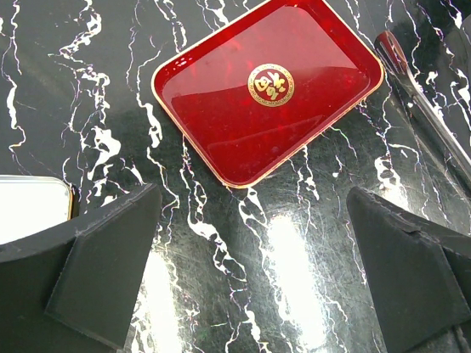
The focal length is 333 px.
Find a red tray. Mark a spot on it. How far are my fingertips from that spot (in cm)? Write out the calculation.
Where the fingertips would meet: at (254, 195), depth ≈ 14.9 cm
Red tray: at (233, 116), depth ≈ 37.8 cm
Ahead = object depth - fingertip depth = 37.8 - 14.9 = 22.9 cm
Right of the fingertips ≈ -2.7 cm
Down from the fingertips ≈ -6.1 cm
Distance = sqrt(ahead^2 + right^2 + down^2) = sqrt(22.9^2 + (-2.7)^2 + (-6.1)^2) = 23.9 cm
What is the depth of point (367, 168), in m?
0.384
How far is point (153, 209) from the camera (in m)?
0.140
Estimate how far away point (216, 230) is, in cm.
34.7
